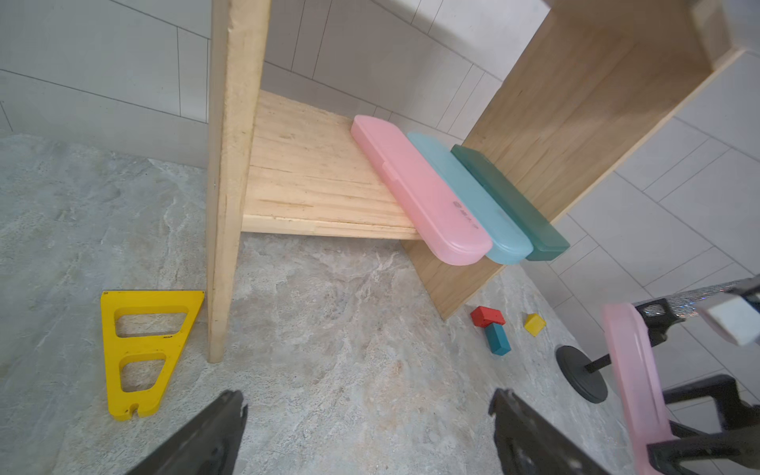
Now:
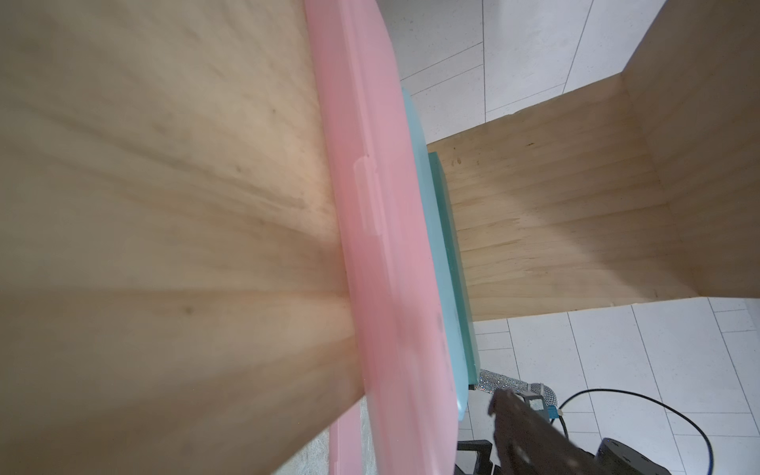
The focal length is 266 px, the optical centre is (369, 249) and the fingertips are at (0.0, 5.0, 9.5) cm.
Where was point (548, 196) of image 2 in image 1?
[550, 110]
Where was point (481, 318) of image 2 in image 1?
[552, 216]
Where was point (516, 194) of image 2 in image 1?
[529, 125]
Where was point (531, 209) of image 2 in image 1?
[544, 126]
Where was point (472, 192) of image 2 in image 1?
[502, 147]
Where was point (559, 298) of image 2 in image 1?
[600, 161]
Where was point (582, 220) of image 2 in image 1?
[582, 103]
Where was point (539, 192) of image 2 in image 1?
[542, 112]
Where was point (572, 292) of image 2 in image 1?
[608, 149]
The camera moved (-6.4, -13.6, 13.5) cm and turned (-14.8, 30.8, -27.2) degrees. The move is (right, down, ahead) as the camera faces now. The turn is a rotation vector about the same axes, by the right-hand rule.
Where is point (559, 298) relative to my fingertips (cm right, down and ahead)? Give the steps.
Same point in image 1: (600, 161)
Lens distortion: small, but non-square pixels can throw off triangulation
Estimated depth ≈ 25.2 cm
Right of the camera ≈ 18.0 cm
Down from the camera ≈ 4.3 cm
Offset = (right, down, depth) - fingertips = (18.0, 4.3, 25.2) - (0.0, 5.0, 9.5) = (18.0, -0.7, 15.7) cm
Between the fingers? no
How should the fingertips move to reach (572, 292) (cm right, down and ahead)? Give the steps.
Same point in image 1: (608, 149)
Lens distortion: small, but non-square pixels can throw off triangulation
Estimated depth ≈ 24.8 cm
Right of the camera ≈ 19.0 cm
Down from the camera ≈ 3.7 cm
Offset = (right, down, depth) - fingertips = (19.0, 3.7, 24.8) - (0.0, 5.0, 9.5) = (19.0, -1.3, 15.3) cm
Between the fingers? no
